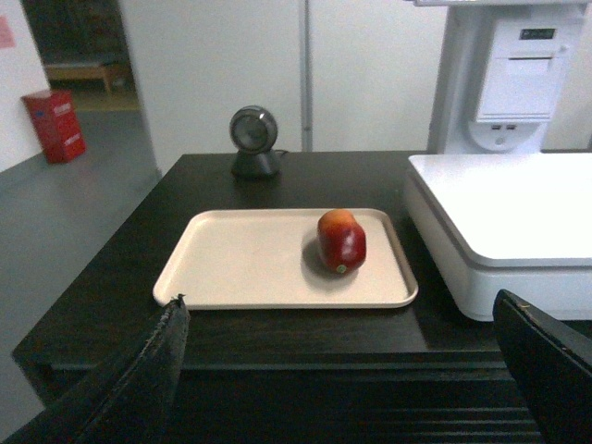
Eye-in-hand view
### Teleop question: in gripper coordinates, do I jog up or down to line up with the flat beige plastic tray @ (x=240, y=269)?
Go down.

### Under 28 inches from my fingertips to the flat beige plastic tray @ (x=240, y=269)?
Yes

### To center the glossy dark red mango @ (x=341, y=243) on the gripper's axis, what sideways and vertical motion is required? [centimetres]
It's 4 centimetres right and 16 centimetres down.

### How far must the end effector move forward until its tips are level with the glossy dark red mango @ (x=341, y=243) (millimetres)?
Still 289 millimetres.

